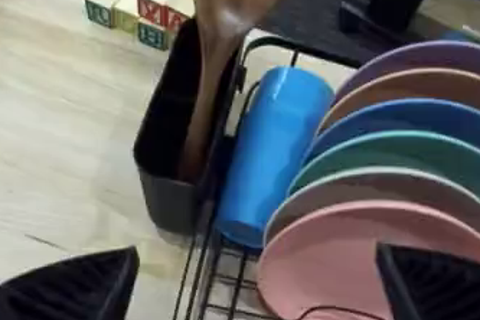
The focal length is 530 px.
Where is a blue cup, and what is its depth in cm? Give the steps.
Location: (293, 98)
Edges: (226, 237), (305, 71)
Size in the image = sqrt((305 - 226)**2 + (237 - 71)**2) = 184 px
Real size ~ 16.2 cm
Distance from the camera = focal length * real size / size in the image = 530 * 16.2 / 184 = 46.7 cm
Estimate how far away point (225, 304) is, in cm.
45.9
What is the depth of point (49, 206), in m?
0.470
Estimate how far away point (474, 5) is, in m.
1.861
